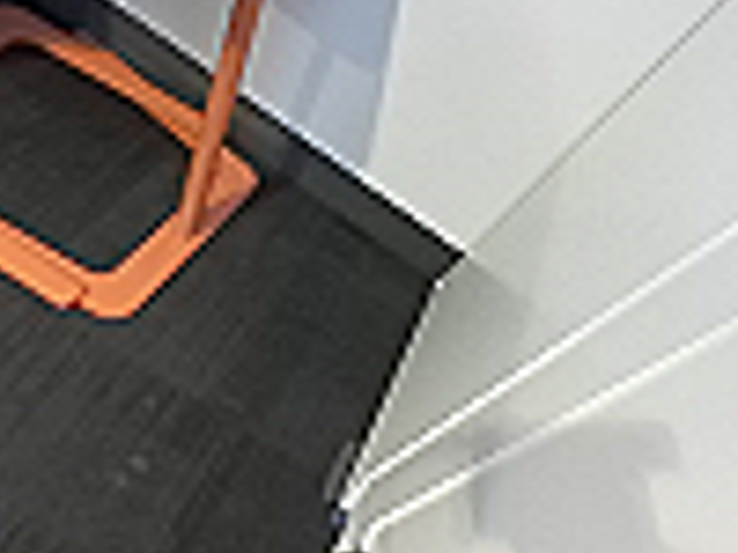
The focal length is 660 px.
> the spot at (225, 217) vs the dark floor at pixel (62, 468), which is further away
the spot at (225, 217)
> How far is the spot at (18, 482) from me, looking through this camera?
0.852 metres
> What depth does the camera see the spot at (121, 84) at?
1.306 metres
